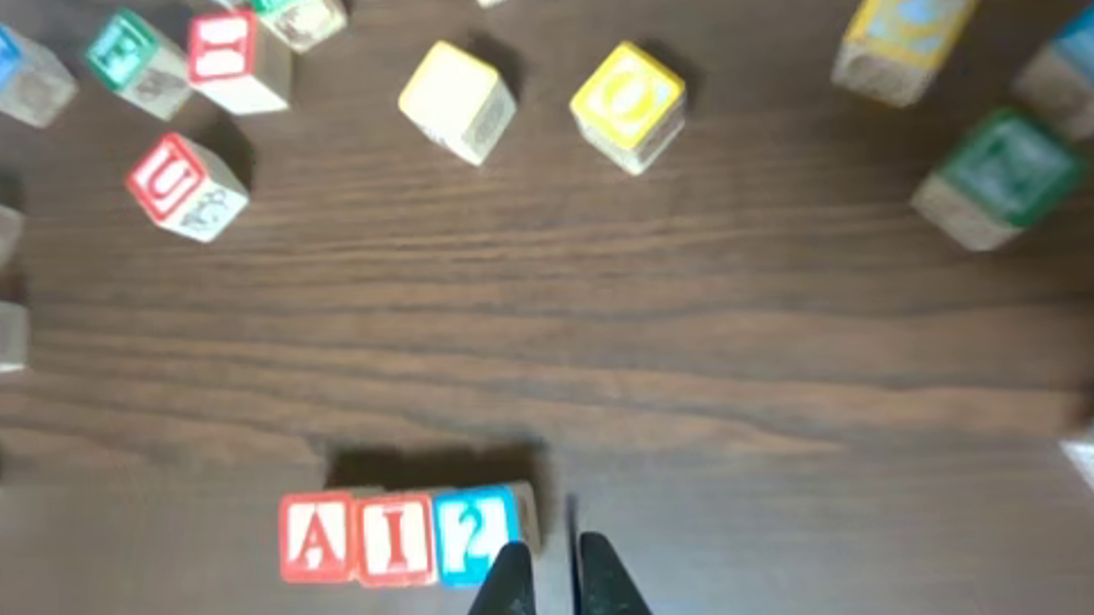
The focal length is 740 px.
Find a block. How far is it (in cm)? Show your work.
Location: (14, 75)
Opposite edges: (0, 109), (35, 43)
Span in pixels = sqrt((35 - 0)**2 + (109 - 43)**2) = 75 px
Actual span ~ 3.5 cm
Distance = focal length * actual span / span in pixels = 740 * 3.5 / 75 = 34.5 cm
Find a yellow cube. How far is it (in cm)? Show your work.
Location: (627, 107)
Opposite edges: (594, 76), (669, 140)
Span in pixels = sqrt((669 - 594)**2 + (140 - 76)**2) = 99 px
Actual span ~ 3.7 cm
Distance = focal length * actual span / span in pixels = 740 * 3.7 / 99 = 27.7 cm
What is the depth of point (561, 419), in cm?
28.2
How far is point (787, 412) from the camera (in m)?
0.26
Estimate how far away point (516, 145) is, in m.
0.30
